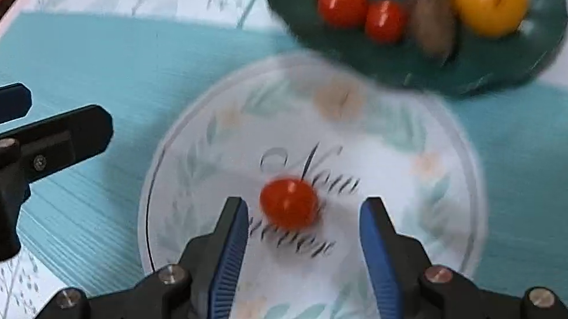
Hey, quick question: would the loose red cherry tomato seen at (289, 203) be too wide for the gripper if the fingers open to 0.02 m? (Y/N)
Y
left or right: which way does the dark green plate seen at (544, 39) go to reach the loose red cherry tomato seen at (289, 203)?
left
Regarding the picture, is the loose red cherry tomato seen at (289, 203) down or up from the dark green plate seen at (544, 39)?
down
